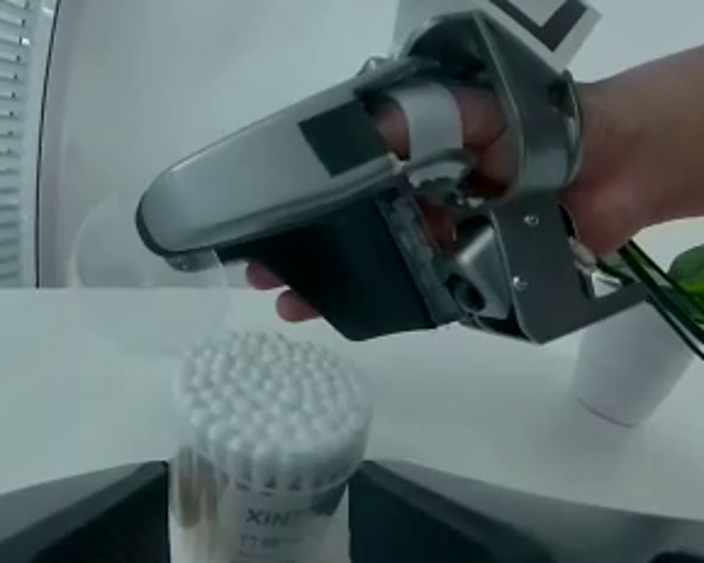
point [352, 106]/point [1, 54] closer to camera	Point [352, 106]
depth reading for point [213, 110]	47.9 centimetres
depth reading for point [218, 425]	6.4 centimetres
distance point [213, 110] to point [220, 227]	46.5 centimetres
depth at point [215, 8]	44.0 centimetres
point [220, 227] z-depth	10.8 centimetres
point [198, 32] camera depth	44.3 centimetres
